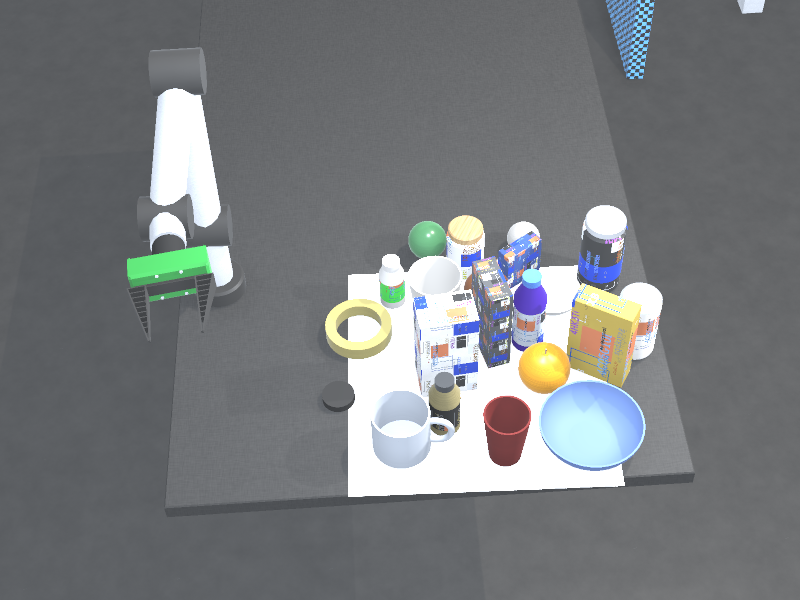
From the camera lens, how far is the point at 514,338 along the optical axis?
202.5cm

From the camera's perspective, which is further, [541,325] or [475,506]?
[475,506]

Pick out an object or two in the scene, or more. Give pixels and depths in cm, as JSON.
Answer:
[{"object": "box", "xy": [520, 257], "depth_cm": 207.7}, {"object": "jar", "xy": [465, 242], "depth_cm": 206.3}]

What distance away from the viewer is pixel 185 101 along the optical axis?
180.5cm

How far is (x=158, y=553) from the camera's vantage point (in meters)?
2.756

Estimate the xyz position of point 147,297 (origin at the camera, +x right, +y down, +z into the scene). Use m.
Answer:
(-0.348, -0.003, 1.718)

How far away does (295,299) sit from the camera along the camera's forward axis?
2.121 meters

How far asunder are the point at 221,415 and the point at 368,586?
34.16 inches

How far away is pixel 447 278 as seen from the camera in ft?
6.721

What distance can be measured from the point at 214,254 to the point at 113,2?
2315mm

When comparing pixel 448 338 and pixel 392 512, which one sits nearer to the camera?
pixel 448 338

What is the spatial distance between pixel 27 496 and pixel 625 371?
1.545 meters

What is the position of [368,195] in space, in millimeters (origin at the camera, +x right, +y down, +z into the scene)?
(-58, -191, 2278)

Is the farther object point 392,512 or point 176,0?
point 176,0

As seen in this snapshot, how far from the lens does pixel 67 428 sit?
2.982 metres

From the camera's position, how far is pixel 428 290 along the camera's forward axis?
2073 millimetres

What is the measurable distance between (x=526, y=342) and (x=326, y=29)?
934 millimetres

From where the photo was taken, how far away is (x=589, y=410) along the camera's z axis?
76.57 inches
